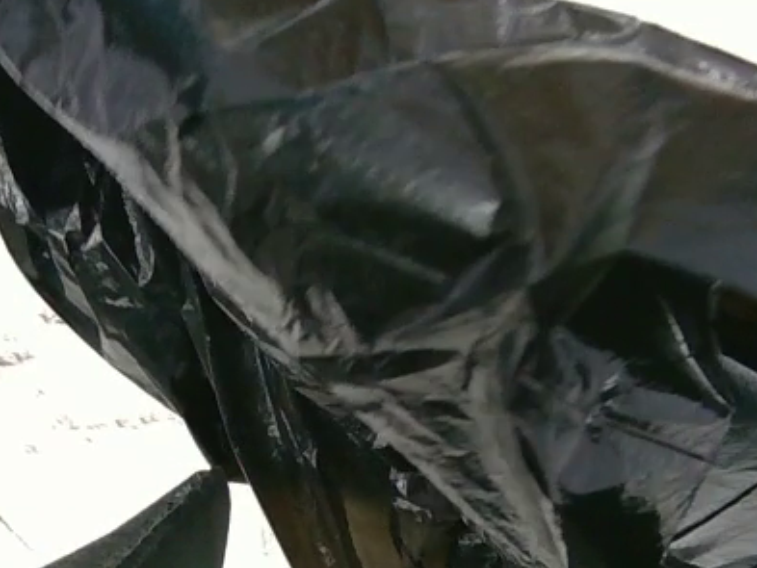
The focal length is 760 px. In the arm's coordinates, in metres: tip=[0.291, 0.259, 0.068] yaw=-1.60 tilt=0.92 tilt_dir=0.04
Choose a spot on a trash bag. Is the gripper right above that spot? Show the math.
Trash bag: pixel (522, 282)
Spot straight below the gripper: (359, 491)
Error right in the image ~ 0.028 m
Error up in the image ~ 0.028 m
Image right, in the arm's axes = (cos(yaw), sin(yaw)) = (cos(-1.60), sin(-1.60)) = (-0.029, -1.000)
Image up, in the arm's axes = (-sin(yaw), cos(yaw)) = (1.000, -0.029)
Move = error right * image right + error up * image up = 0.028 * (-0.029, -1.000) + 0.028 * (1.000, -0.029) = (0.027, -0.029) m
Target = tip + move = (0.291, 0.259) + (0.027, -0.029) = (0.318, 0.230) m
Length of the move = sqrt(0.027**2 + (-0.029)**2) = 0.040 m
Lined up (within 0.02 m)? 0.040 >= 0.02, so no
